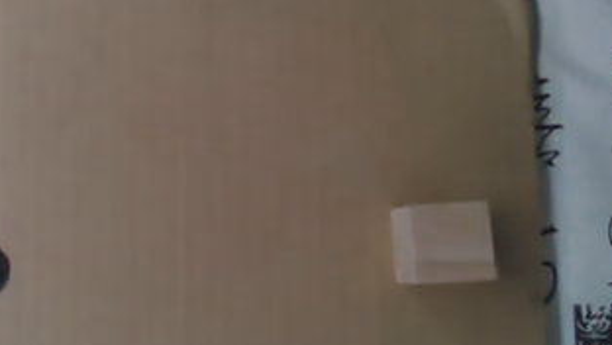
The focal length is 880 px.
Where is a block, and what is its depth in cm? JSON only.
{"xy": [442, 238], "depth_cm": 33.1}
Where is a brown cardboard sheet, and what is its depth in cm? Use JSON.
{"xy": [167, 124], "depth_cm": 36.7}
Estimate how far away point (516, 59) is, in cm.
36.9
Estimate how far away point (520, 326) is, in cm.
35.6
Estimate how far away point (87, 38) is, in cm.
37.2
